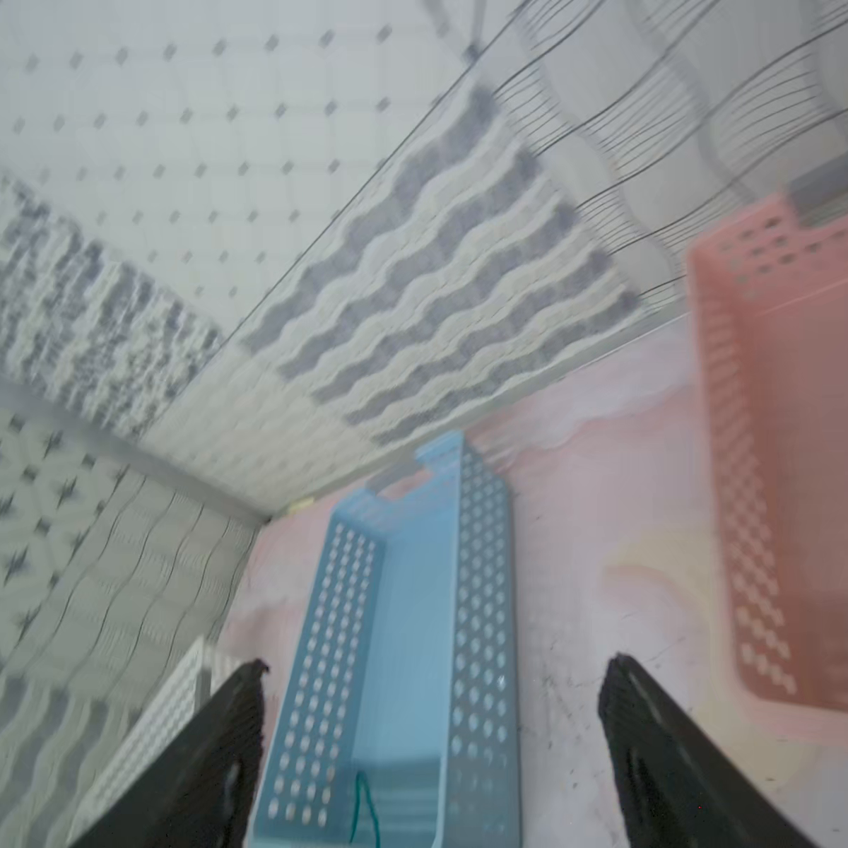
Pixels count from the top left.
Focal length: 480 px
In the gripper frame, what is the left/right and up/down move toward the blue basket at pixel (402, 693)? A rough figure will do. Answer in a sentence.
Slide 0.03 meters to the left and 0.32 meters down.
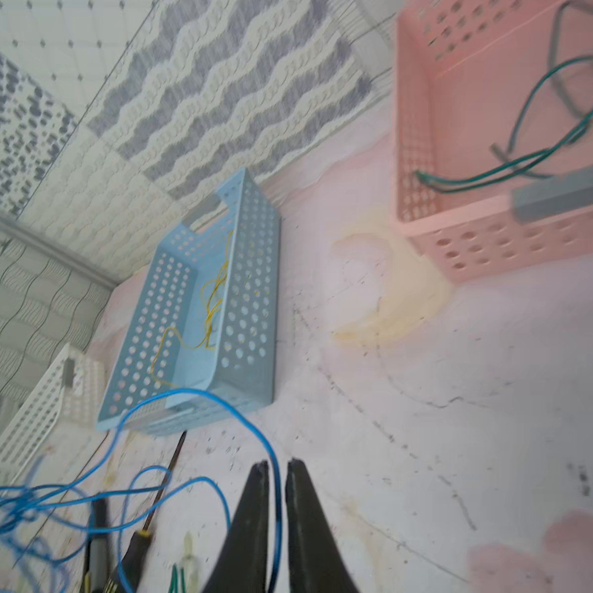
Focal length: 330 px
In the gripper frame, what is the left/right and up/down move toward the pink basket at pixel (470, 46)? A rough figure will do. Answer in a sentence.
Slide 0.21 meters to the right and 0.15 meters up.
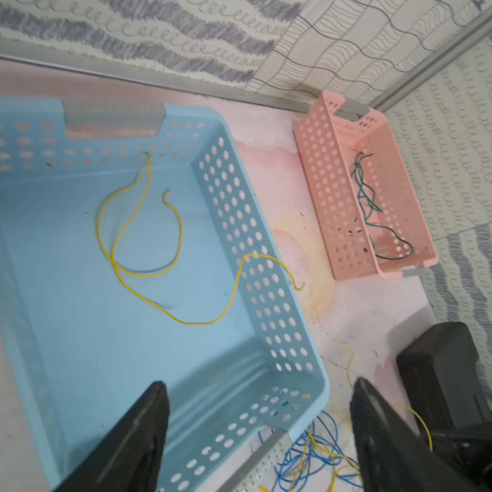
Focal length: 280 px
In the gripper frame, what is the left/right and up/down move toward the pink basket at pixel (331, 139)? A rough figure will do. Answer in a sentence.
Slide 0.11 meters to the right and 0.02 meters up.
